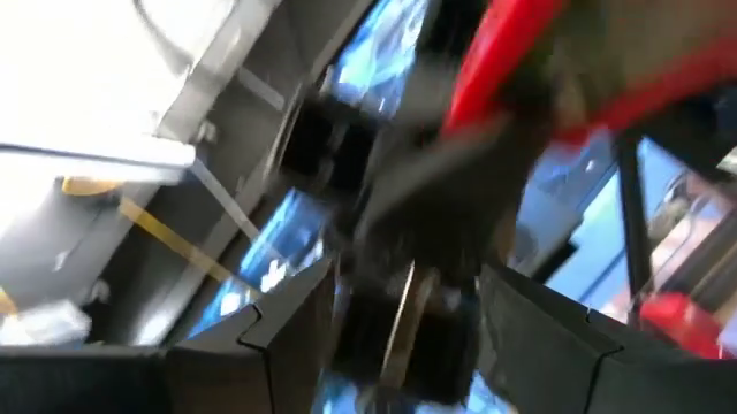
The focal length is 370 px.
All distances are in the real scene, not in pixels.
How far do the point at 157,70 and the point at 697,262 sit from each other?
3.036 m

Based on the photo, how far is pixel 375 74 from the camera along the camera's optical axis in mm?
3093

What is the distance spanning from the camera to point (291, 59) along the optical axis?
3064 millimetres

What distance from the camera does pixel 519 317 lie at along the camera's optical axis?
0.268 ft

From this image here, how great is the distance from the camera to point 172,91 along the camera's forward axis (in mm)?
2764

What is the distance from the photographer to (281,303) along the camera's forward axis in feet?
0.247

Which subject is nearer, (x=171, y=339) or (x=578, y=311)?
(x=578, y=311)

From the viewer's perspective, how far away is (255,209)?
317.4 cm

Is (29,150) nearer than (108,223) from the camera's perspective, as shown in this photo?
Yes

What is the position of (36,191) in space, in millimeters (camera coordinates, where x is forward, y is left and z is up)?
(2400, 2185, 125)

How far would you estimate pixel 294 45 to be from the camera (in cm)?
305.2

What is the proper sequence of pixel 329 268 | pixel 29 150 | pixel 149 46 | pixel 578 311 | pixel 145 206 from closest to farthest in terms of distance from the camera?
1. pixel 578 311
2. pixel 329 268
3. pixel 29 150
4. pixel 149 46
5. pixel 145 206

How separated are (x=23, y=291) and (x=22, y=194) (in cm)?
85.1

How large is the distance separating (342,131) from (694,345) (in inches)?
17.78

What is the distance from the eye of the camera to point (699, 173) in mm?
440

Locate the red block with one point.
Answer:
(506, 58)

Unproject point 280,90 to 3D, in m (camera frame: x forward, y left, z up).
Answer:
(3.093, 0.762, 1.002)

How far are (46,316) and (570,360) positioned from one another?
3.936 meters
